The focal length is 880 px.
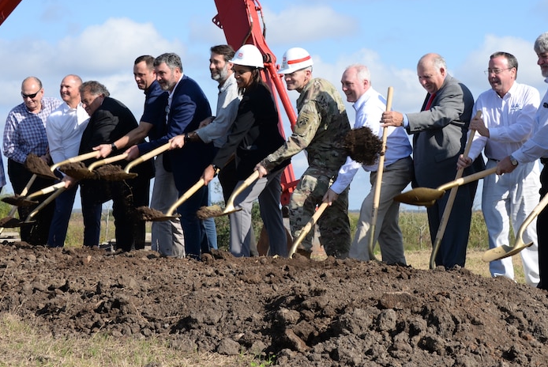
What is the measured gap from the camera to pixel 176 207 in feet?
25.1

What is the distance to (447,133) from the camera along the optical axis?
721 cm

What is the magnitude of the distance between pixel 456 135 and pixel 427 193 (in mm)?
965

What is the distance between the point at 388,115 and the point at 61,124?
3924 millimetres

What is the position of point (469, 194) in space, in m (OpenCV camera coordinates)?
(1.58, 0.09, 7.07)

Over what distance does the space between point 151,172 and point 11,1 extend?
2.98 m

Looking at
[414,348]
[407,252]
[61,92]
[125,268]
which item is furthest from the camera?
[407,252]

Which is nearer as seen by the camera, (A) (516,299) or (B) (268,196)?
(A) (516,299)

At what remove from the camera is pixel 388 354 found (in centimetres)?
435

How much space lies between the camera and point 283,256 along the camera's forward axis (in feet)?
24.5

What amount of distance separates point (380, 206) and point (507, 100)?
4.41 feet

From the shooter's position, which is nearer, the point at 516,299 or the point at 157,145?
the point at 516,299

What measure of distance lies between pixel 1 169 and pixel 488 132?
552cm

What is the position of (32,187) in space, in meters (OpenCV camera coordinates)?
(-2.70, 0.05, 9.88)

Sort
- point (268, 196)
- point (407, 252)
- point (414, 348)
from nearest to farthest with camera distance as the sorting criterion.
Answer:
1. point (414, 348)
2. point (268, 196)
3. point (407, 252)

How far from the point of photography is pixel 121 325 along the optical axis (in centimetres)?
516

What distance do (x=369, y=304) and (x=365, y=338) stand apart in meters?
0.44

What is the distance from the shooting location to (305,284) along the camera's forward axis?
17.8ft

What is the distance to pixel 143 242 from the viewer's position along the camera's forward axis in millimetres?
9169

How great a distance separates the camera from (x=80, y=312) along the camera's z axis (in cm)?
549

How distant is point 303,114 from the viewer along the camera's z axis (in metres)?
7.12

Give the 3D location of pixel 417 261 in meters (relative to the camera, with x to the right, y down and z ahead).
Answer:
(2.02, 1.09, 12.40)

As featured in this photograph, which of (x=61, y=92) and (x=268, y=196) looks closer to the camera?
(x=268, y=196)
